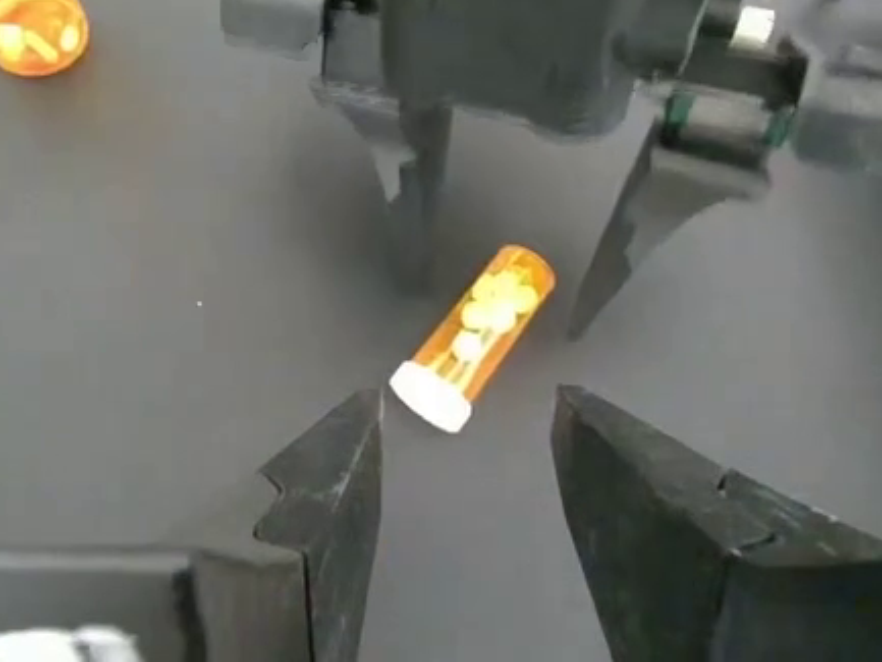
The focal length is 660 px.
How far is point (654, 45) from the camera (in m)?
0.109
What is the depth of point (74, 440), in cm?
20.7
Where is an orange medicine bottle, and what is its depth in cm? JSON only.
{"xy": [436, 379], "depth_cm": 20.6}
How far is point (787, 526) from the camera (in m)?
0.061
